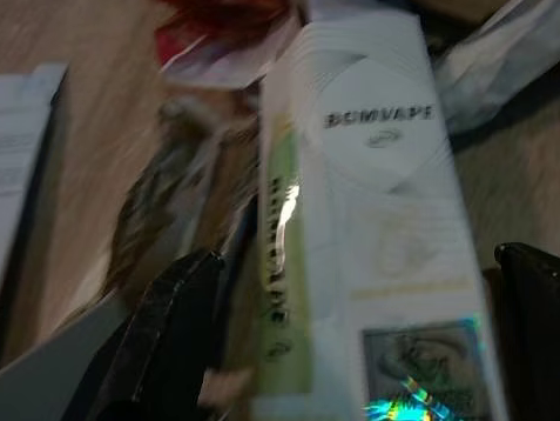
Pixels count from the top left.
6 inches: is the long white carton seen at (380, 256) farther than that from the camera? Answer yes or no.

No

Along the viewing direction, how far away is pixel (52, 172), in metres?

Somewhere near 0.181 metres.

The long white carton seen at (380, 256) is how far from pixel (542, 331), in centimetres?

~3.3 centimetres

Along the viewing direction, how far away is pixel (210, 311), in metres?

Around 0.101 metres.

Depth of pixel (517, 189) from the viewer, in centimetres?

About 12.3 centimetres.

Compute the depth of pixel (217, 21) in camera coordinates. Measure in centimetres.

It's roughly 16.7 centimetres from the lens.

